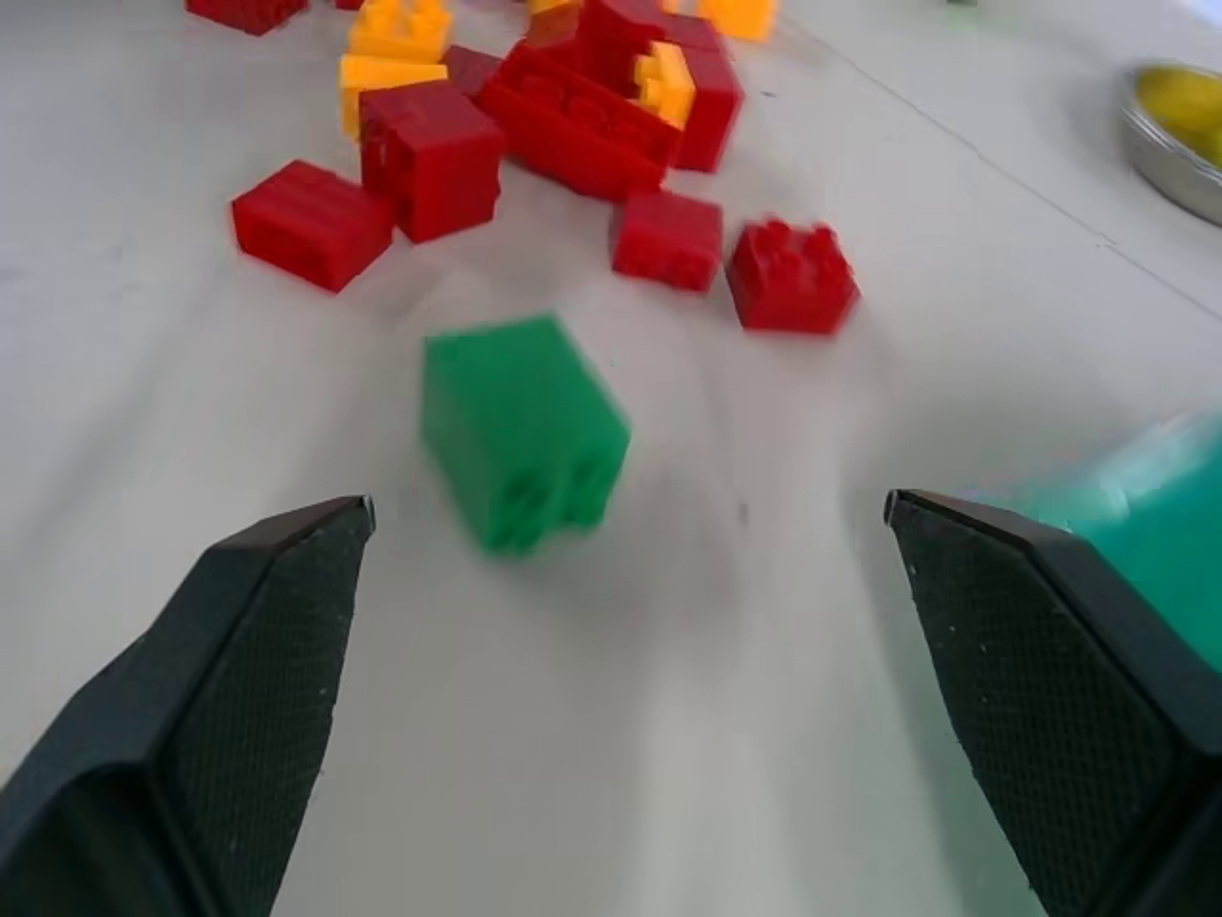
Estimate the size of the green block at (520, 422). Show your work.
Real size ≈ 4.7 cm
Edge pixels: (475, 329), (572, 528)
Size in the image = √((572 - 475)² + (528 - 329)²) = 221 px
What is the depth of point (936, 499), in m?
0.096
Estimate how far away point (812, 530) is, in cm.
18.6
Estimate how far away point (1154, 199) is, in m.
0.352
